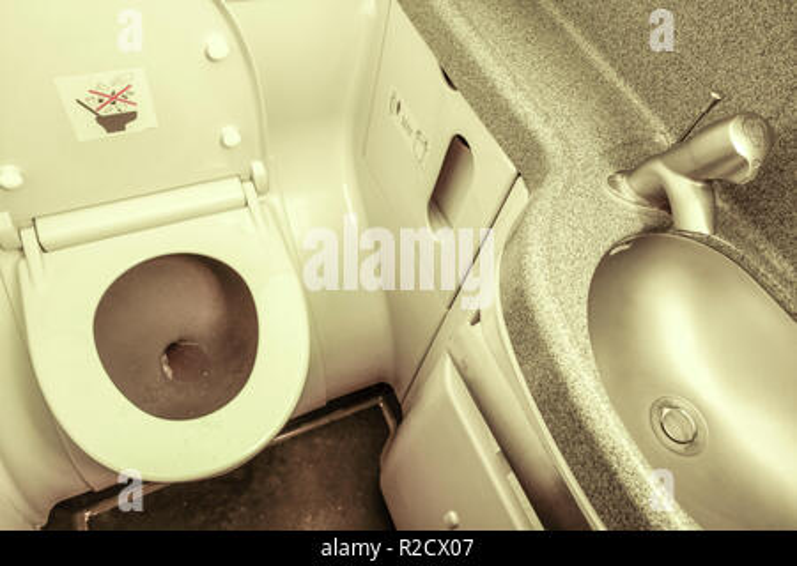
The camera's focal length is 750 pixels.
Looking through the camera, the warning sticker at 107,103 is about 0.90 meters away.
Looking through the camera, the toilet bowl interior at 177,335 is about 1.11 meters away.
Looking through the camera, the sink drain at 679,425 is about 0.74 meters away.
Looking through the camera, point 100,69 is about 0.86 meters away.
Looking through the camera, the chrome faucet at 698,170 is about 0.68 meters away.
